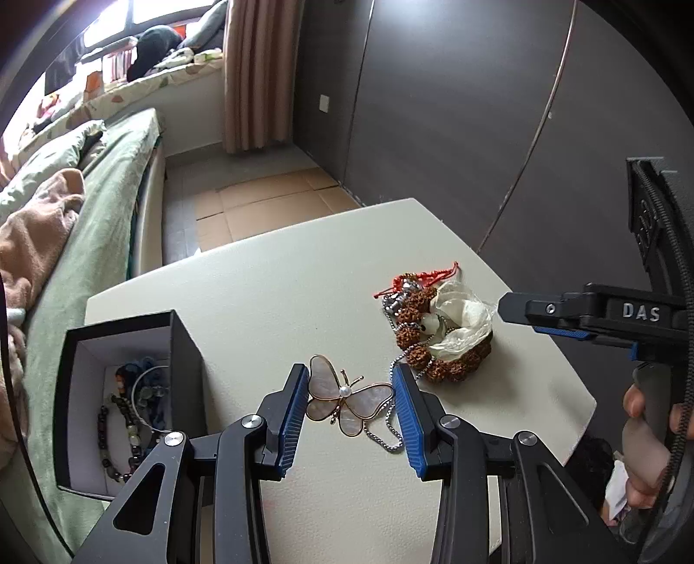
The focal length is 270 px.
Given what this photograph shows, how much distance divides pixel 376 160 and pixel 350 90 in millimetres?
354

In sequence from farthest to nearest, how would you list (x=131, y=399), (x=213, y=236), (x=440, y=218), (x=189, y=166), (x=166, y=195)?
1. (x=189, y=166)
2. (x=166, y=195)
3. (x=213, y=236)
4. (x=440, y=218)
5. (x=131, y=399)

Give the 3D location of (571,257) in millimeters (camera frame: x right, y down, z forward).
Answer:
(483, -97, 427)

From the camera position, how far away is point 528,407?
182 mm

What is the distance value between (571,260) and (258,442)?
2.092ft

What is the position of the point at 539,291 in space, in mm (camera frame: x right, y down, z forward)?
(462, -25, 529)

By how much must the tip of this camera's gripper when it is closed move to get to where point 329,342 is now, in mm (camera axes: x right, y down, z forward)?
(-15, -3, 75)

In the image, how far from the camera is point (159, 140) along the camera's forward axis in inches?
34.72

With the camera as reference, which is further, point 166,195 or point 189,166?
point 189,166

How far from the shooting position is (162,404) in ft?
0.46

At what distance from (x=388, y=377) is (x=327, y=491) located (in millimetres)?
95

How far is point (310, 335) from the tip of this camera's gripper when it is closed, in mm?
83

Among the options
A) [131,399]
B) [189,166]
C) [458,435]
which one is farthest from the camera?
[189,166]

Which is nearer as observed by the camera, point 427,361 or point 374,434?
point 374,434

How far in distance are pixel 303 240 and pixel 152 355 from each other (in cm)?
18.4

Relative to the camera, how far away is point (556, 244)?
450mm

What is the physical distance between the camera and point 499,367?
0.21 m

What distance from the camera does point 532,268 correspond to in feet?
1.74

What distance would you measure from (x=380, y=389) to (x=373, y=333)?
0.09 m

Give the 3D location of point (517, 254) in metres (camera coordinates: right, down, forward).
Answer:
(0.415, -0.116, 0.558)

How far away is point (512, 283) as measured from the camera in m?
0.60

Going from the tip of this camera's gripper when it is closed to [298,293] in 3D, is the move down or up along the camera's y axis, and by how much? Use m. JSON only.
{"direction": "up", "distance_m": 0.042}

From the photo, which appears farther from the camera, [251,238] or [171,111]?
[171,111]

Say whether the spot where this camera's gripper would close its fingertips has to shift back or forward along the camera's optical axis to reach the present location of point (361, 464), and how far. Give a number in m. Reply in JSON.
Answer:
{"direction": "forward", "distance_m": 0.022}

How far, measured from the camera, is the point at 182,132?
1082mm

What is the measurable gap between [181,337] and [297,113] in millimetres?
1665

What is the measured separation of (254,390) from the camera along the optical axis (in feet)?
0.57
